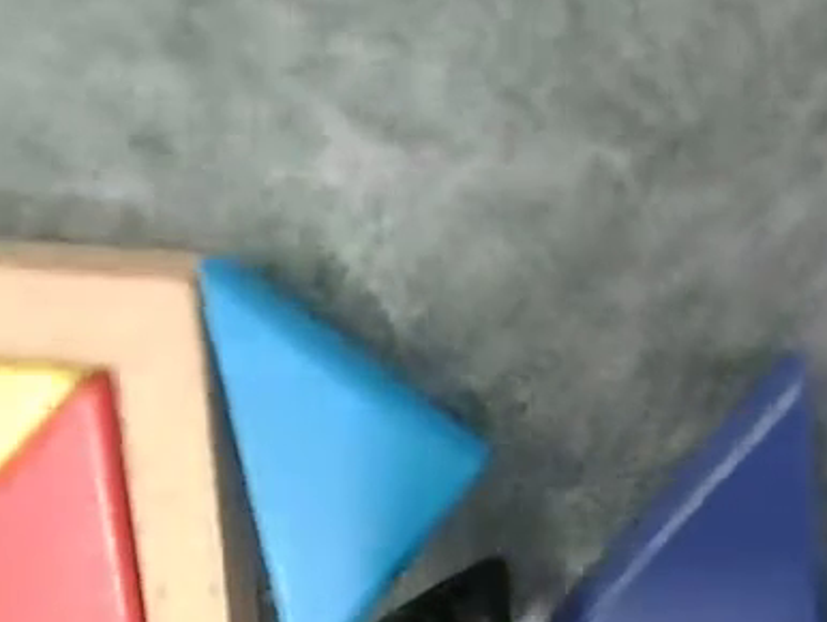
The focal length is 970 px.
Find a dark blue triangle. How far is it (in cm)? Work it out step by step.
Location: (727, 552)
Endpoints: (554, 620), (824, 600)
Span in pixels = sqrt((824 - 554)^2 + (620 - 600)^2) = 271 px
Actual span ≈ 3.2 cm
Distance = focal length * actual span / span in pixels = 970 * 3.2 / 271 = 11.5 cm
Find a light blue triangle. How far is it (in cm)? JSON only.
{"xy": [333, 455], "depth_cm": 10.3}
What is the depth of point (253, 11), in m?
0.097
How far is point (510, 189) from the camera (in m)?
0.102
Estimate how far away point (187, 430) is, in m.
0.105
